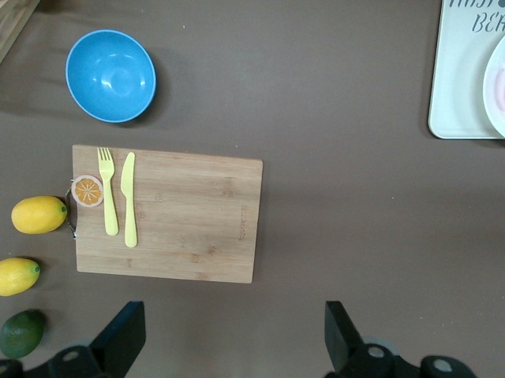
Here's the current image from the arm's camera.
Q: width check, the orange at pixel [87, 187] vs 4 cm: is it wider
A: yes
